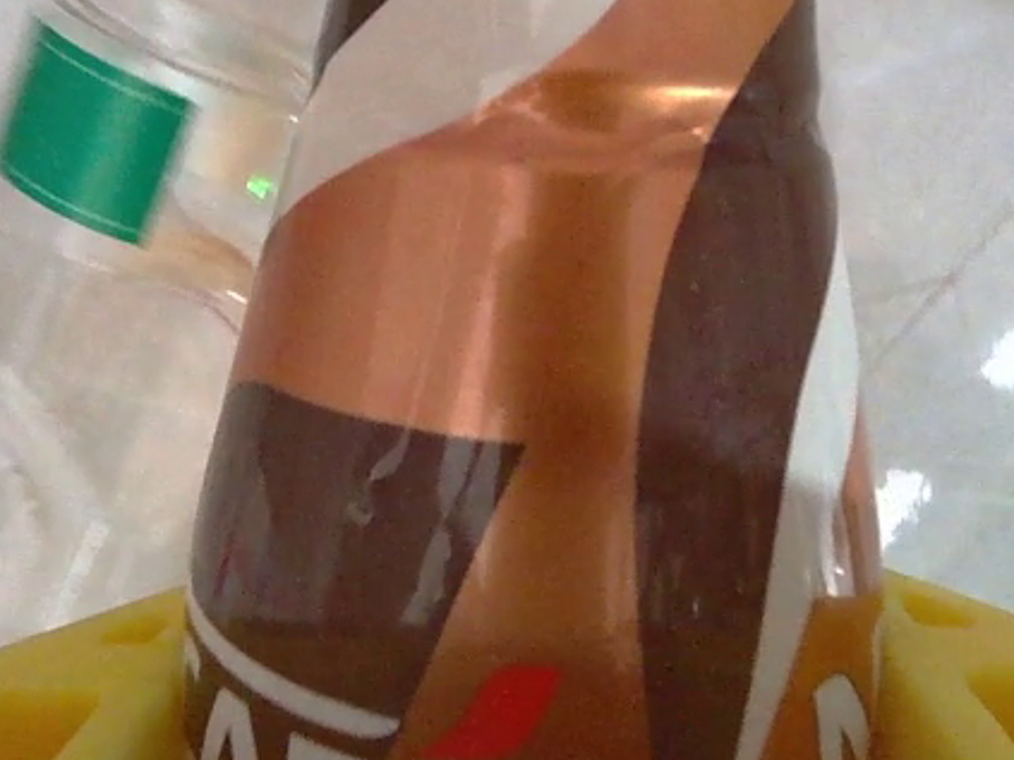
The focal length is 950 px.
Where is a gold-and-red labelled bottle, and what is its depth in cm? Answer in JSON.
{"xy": [538, 567], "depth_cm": 5.5}
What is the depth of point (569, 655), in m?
0.054
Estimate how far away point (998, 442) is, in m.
0.136
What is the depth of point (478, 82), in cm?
6.0
